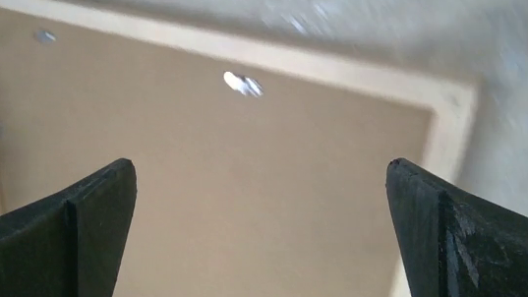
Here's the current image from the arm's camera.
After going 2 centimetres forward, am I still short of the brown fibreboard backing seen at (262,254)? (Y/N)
Y
